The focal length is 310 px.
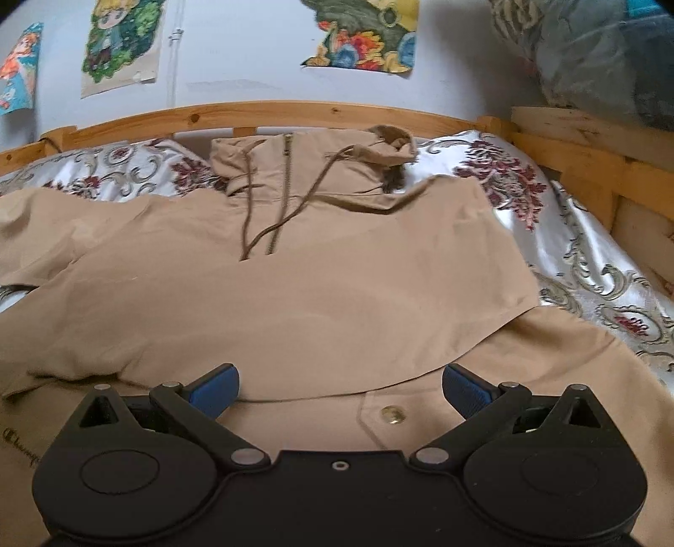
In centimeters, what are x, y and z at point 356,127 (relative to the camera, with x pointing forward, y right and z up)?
(57.7, 2.8, 33.0)

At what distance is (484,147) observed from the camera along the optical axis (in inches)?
17.64

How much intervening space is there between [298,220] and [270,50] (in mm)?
478

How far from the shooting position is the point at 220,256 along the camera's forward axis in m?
0.357

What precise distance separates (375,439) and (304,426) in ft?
0.144

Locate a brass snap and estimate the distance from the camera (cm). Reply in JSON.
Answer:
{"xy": [392, 415], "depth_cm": 18.4}

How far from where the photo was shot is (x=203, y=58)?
0.525 metres

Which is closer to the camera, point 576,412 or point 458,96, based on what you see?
point 576,412

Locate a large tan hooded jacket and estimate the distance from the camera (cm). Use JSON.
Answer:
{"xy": [295, 269], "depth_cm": 33.5}

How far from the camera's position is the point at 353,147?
392mm

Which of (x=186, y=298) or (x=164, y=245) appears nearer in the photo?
(x=186, y=298)

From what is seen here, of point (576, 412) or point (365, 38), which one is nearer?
point (576, 412)

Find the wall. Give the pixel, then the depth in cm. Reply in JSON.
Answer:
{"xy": [217, 49], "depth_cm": 51.9}

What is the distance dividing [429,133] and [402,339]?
1.709 feet

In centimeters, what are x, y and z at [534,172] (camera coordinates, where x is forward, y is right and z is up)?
(42.4, 31.7, 19.5)

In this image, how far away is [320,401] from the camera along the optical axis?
0.196 m

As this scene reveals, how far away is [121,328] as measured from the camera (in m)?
0.237

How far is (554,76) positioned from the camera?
32.9cm

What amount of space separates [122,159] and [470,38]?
80.7 centimetres

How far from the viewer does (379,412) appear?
187 millimetres
